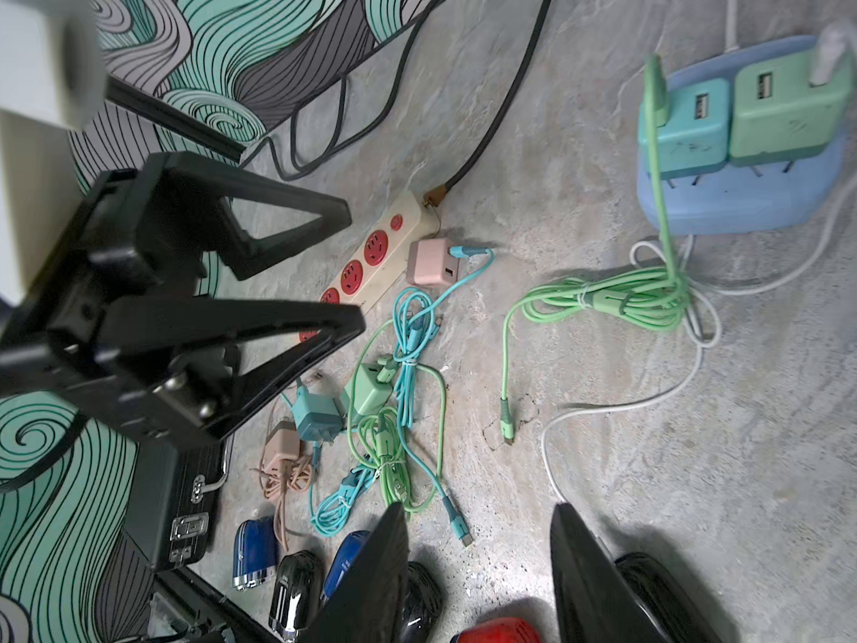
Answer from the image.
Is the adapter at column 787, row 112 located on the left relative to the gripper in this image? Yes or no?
No
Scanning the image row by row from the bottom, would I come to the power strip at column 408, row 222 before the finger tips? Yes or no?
No.
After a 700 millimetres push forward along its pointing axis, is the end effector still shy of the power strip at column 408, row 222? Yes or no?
No
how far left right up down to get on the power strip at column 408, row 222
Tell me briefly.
That's 68 millimetres left and 5 millimetres up.
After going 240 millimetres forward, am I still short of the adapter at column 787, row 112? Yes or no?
No
